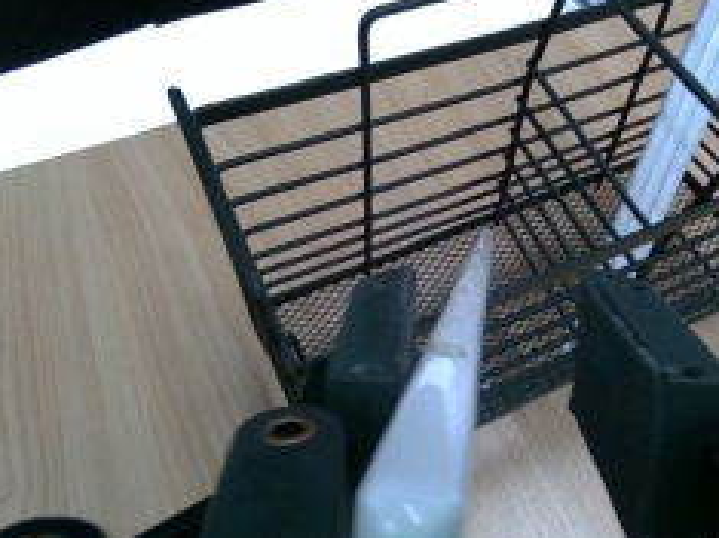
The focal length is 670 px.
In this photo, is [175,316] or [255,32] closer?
[175,316]

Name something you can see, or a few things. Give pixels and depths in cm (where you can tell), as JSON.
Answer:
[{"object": "white chopstick", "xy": [711, 59], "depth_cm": 21.2}, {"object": "black wire basket", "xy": [558, 181]}]

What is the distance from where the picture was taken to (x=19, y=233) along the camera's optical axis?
33.0 cm

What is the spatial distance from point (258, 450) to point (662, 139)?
0.195 metres

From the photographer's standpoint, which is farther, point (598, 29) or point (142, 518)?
point (598, 29)

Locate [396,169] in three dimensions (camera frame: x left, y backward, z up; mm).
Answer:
(-20, -340, 50)

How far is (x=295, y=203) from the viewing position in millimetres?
331

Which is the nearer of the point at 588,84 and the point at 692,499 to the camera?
the point at 692,499

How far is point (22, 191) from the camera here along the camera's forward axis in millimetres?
346

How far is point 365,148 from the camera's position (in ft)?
0.685

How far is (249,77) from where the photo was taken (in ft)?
4.141

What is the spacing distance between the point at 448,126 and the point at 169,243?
0.503ft

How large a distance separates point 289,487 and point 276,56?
1.263 meters

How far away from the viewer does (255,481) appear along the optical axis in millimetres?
65

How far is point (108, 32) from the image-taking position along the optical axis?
1083mm

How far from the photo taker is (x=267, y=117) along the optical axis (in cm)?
36.8

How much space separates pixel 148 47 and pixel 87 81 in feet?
0.376

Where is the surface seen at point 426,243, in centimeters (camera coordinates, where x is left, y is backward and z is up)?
(-3.2, -30.6, 1.2)
